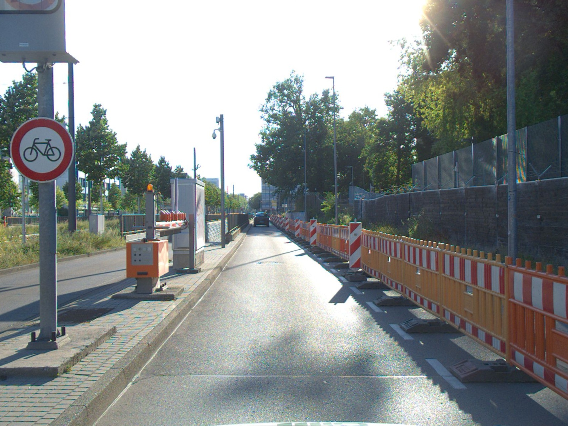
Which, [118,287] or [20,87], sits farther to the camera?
[20,87]

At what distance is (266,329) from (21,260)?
1146 cm

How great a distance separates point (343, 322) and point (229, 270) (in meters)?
7.55

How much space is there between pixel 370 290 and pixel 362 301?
1.41 metres

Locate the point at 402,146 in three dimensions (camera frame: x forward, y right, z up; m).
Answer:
(67.95, 14.13, 7.58)

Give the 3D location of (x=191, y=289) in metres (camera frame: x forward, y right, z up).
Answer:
(10.61, -1.70, -1.35)

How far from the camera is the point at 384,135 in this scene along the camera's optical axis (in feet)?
226

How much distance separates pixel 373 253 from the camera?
515 inches

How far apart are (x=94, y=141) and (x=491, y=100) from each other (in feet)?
96.3

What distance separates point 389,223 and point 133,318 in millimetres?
22383

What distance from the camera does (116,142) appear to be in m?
30.7

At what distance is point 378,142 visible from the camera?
236 feet

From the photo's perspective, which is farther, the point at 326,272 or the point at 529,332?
the point at 326,272

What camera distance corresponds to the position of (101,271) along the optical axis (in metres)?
15.5

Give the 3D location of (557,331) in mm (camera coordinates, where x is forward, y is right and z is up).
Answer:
(4648, 2230, -924)

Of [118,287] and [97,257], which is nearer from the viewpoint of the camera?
[118,287]

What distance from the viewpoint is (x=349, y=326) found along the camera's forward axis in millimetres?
8016

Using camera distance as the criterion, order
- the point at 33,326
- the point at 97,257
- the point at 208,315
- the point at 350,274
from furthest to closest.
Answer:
the point at 97,257, the point at 350,274, the point at 208,315, the point at 33,326

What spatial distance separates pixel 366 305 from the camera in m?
9.87

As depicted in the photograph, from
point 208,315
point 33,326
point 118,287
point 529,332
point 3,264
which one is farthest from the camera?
point 3,264

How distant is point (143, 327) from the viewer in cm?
706

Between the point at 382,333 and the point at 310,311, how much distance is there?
6.09 feet

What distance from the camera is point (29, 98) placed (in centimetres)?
2073
